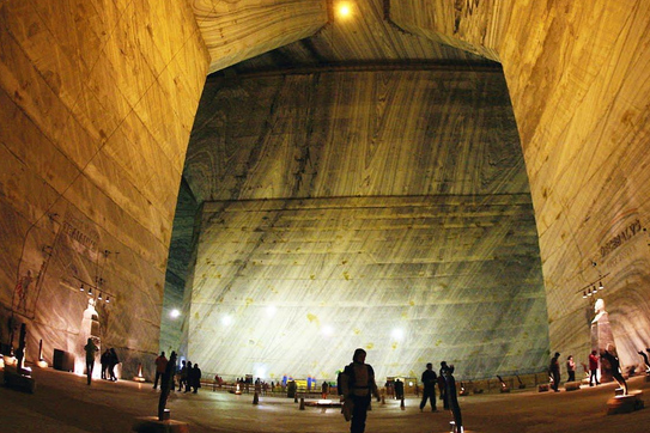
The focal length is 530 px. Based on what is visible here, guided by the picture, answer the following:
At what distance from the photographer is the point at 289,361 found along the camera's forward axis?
53.9ft

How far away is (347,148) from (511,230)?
594 centimetres

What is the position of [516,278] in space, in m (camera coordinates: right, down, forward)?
(6.02, 1.93, 16.36)

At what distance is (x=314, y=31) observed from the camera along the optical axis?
1539 centimetres

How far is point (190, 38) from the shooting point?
11467 mm

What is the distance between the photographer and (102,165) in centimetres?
835

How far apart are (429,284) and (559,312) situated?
7042mm

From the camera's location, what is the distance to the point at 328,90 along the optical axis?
17.2 m

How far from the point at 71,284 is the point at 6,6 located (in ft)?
11.9

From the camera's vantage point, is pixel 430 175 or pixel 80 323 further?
pixel 430 175

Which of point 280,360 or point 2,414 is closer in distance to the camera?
point 2,414

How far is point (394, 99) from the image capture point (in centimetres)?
1688

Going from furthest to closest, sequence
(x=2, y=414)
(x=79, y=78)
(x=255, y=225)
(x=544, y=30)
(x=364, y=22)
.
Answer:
(x=255, y=225) → (x=364, y=22) → (x=544, y=30) → (x=79, y=78) → (x=2, y=414)

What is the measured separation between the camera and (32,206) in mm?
6681

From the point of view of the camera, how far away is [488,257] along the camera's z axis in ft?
54.4

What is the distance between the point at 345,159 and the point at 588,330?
10.5m

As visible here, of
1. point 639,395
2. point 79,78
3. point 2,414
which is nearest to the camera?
point 2,414

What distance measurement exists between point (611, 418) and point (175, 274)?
70.0 ft

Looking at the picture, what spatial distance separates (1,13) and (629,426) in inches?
269

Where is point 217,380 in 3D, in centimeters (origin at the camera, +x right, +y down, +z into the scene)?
(-302, 466, 1568)

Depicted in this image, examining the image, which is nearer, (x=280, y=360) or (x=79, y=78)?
(x=79, y=78)

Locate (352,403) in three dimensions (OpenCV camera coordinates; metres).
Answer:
(0.25, 1.62, 4.69)

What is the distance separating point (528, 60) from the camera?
9771 millimetres
